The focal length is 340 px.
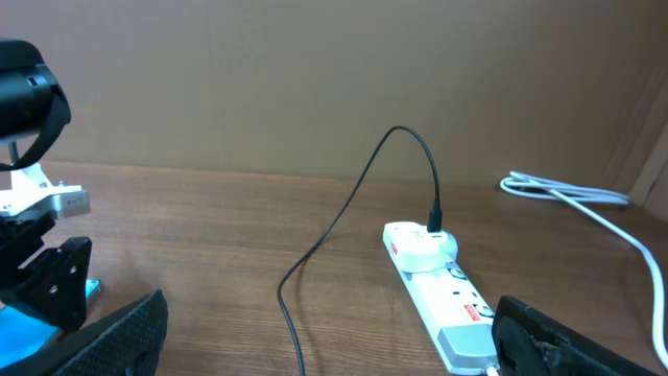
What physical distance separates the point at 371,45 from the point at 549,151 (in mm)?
372

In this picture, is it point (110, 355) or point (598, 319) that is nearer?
point (110, 355)

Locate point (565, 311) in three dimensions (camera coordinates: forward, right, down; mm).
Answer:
(353, 247, 132)

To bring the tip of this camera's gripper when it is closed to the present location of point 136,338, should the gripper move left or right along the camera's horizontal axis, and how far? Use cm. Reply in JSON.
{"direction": "left", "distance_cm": 4.6}

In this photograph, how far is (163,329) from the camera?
0.308 ft

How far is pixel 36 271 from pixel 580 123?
2.444ft

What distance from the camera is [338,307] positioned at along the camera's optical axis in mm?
341

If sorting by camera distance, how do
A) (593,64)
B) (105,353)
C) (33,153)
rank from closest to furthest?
1. (105,353)
2. (33,153)
3. (593,64)

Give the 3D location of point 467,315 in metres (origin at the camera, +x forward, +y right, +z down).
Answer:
(0.306, 0.124, 0.117)

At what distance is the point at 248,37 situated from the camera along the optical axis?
542mm

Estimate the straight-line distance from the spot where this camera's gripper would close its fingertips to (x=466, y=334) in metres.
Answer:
0.243

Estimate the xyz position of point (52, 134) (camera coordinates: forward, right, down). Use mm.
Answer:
(249, -206, -39)

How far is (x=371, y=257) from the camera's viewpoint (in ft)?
1.372

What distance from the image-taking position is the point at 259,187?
0.581 meters

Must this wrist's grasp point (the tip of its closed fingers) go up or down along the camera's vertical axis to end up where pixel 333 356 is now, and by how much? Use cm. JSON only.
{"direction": "down", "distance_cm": 11.1}

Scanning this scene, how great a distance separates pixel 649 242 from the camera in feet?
1.601

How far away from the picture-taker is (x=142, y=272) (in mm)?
372

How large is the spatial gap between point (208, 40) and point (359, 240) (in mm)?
401

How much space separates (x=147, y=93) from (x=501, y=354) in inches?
25.61

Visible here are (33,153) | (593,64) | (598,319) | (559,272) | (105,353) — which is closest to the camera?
(105,353)

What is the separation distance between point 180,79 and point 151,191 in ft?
0.640

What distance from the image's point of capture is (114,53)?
56.0cm

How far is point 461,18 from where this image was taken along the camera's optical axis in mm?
518

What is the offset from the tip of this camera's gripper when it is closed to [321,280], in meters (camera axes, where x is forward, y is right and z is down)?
(0.281, -0.010, 0.069)

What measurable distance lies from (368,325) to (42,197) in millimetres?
300

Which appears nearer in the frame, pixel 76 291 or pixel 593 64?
pixel 76 291
